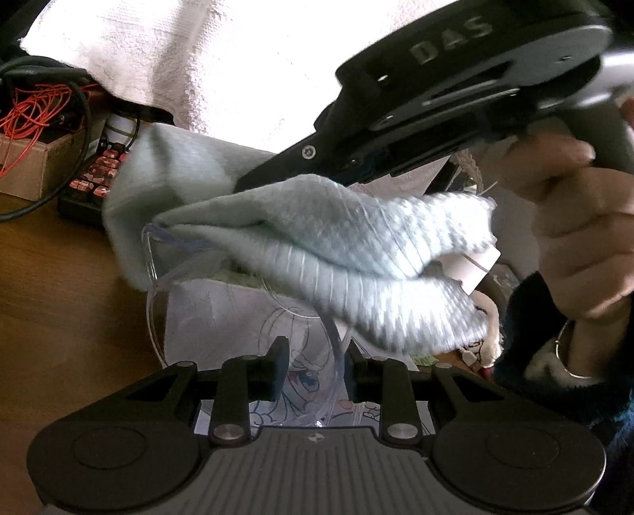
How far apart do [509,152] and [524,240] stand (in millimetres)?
443

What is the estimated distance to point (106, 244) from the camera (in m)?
0.169

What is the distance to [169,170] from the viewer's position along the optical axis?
10.9 cm

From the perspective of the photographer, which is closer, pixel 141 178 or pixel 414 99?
pixel 414 99

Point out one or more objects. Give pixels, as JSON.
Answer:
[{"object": "brown worktop", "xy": [59, 285]}, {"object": "pale blue cloth", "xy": [337, 254]}, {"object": "clear container", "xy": [238, 277]}]

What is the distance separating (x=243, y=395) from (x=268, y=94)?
0.292 meters

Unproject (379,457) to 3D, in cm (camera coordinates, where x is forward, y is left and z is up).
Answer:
(5.0, -1.3, -3.7)

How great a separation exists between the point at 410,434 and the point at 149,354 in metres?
0.134

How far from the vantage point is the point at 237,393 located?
76 mm

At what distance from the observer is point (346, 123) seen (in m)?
0.081

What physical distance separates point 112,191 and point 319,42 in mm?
273

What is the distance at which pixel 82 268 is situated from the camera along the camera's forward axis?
142 mm

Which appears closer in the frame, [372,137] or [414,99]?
[414,99]

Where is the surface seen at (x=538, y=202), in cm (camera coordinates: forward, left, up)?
(9.7, -9.5, 3.1)

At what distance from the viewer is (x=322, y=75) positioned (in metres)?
0.281

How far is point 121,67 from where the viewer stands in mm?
189

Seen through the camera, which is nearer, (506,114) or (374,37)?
(506,114)

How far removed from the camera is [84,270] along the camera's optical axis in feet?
0.467
